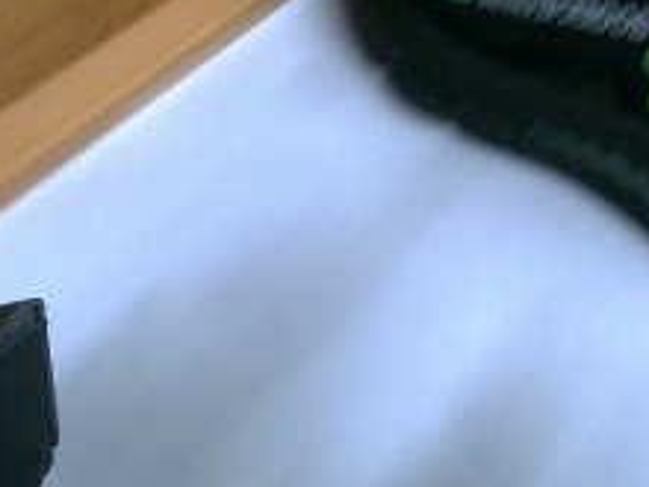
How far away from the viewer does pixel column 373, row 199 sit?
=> 186 millimeters
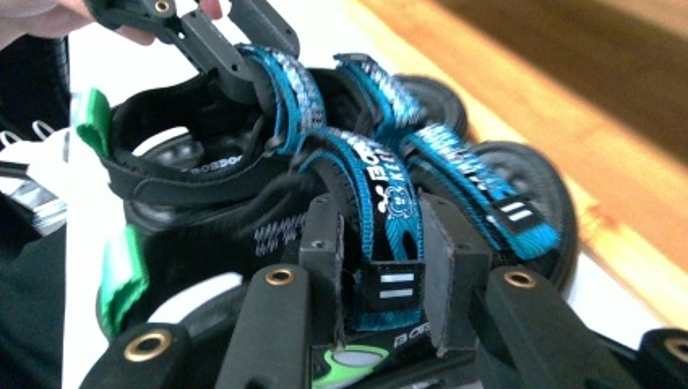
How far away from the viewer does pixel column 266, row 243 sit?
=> 112 millimeters
